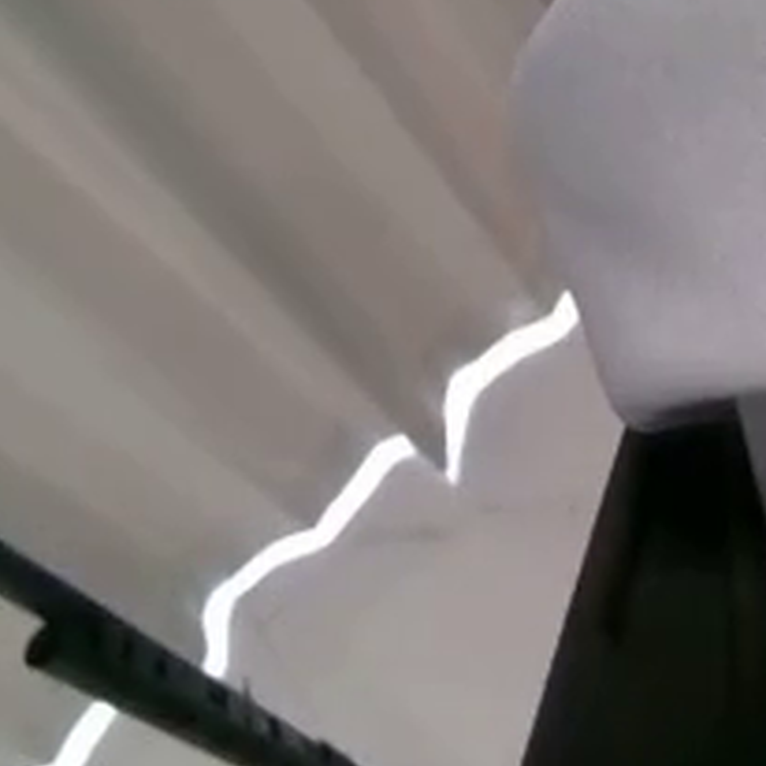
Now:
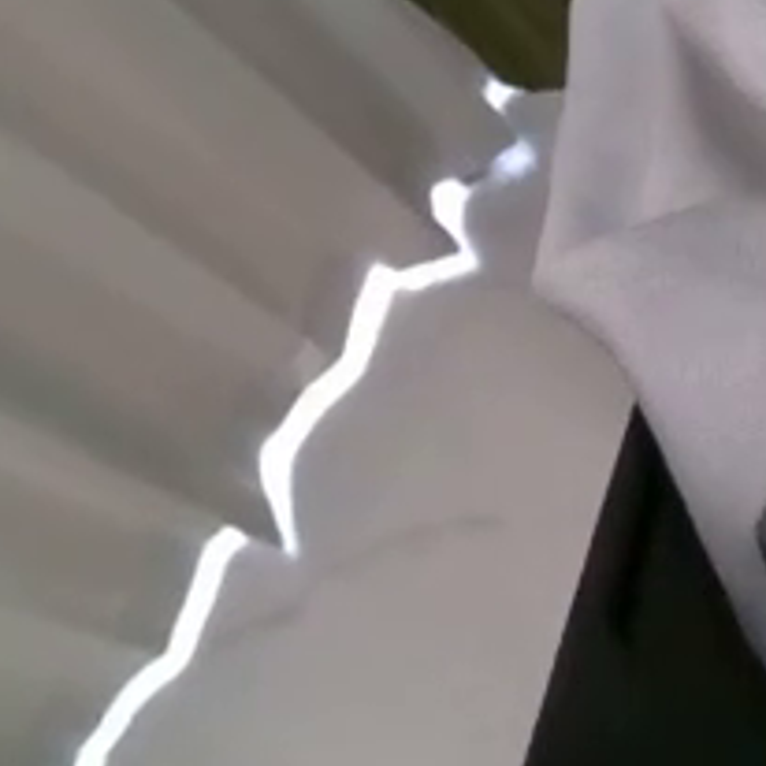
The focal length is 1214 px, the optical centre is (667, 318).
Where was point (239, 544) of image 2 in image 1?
[406, 454]
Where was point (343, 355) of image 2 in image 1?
[552, 314]
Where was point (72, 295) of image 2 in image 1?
[344, 193]
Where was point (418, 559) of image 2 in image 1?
[566, 526]
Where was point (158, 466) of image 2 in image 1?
[364, 364]
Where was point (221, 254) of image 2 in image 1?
[478, 192]
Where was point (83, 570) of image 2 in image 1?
[272, 435]
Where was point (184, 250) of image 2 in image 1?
[449, 180]
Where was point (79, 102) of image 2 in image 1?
[407, 26]
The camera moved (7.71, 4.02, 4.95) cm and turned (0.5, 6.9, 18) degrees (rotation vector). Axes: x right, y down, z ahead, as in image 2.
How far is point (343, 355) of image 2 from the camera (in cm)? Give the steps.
Same point in image 1: (552, 314)
Lens distortion: small
Corrected for the turn = (552, 314) rotated by (-0.5, -6.9, -18) degrees = (411, 384)
Disparity in x = 411 - 343 = 68 px
Pixels from centre = 411 - 667 = -256 px
Depth = (focal length * move right - pixels from centre * move ahead) / disparity = (1214 * 7.71 - (-256) * 4.95) / 68 = (9359.94 - (-1267.2)) / 68 = 10627.14 / 68 = 156.3 cm
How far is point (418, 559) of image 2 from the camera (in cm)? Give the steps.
Same point in image 1: (566, 526)
Lens distortion: small
Corrected for the turn = (566, 526) rotated by (-0.5, -6.9, -18) degrees = (491, 584)
Disparity in x = 491 - 418 = 73 px
Pixels from centre = 491 - 667 = -176 px
Depth = (focal length * move right - pixels from centre * move ahead) / disparity = (1214 * 7.71 - (-176) * 4.95) / 73 = (9359.94 - (-871.2)) / 73 = 10231.14 / 73 = 140.2 cm
